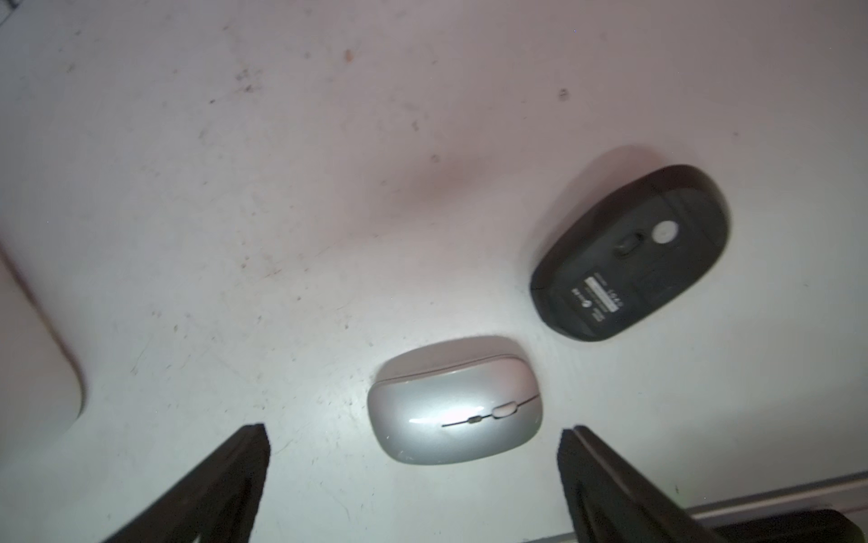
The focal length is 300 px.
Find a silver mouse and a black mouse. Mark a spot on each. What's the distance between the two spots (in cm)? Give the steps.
Silver mouse: at (450, 415), depth ≈ 18.7 cm
Black mouse: at (640, 247), depth ≈ 15.0 cm
Gap in the image plane ≈ 13.0 cm
Depth gap = 18.7 − 15.0 = 3.7 cm
Distance = √(gap in the image plane² + depth gap²) = √(13.0² + 3.7²) = 13.5 cm
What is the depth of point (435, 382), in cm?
18.6
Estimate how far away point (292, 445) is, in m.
0.23
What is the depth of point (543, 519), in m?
0.22
